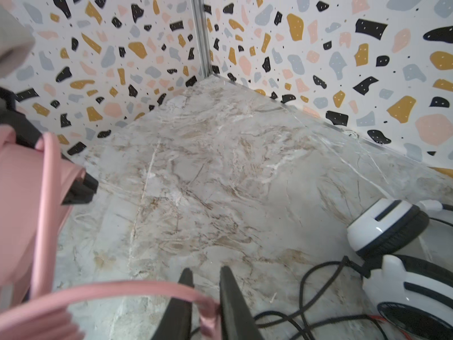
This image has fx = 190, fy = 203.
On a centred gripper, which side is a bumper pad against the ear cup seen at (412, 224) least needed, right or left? Left.
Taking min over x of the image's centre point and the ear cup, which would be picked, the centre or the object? The centre.
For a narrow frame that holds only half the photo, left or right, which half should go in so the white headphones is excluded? Left.
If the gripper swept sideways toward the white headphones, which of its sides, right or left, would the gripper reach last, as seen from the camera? Right.
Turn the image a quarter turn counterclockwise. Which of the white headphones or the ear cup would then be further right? The white headphones.
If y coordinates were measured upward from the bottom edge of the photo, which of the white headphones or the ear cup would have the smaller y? The white headphones.
